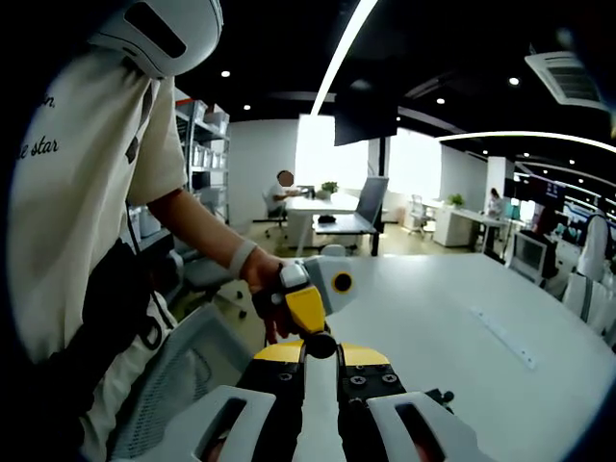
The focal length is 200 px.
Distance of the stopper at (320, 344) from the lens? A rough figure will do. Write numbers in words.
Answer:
twelve centimetres
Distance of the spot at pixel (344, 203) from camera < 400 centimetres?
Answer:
yes
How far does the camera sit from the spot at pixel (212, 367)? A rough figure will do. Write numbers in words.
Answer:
twenty-four centimetres
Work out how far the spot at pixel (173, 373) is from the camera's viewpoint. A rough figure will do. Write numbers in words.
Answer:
seventeen centimetres
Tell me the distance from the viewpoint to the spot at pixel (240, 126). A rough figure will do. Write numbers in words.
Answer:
three hundred seventy-two centimetres
